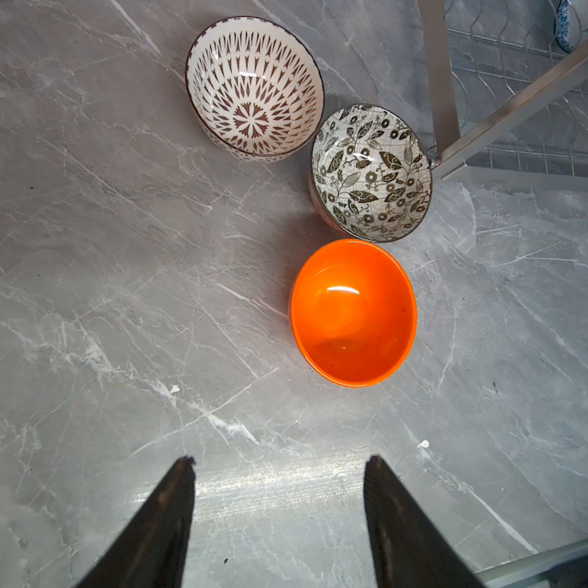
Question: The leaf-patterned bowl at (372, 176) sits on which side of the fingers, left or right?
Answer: Right.

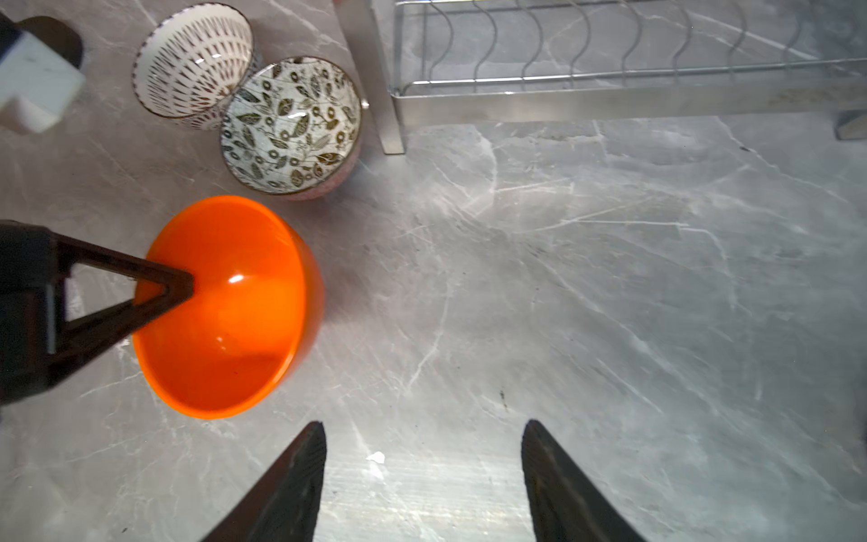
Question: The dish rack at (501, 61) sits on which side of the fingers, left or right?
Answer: Right.

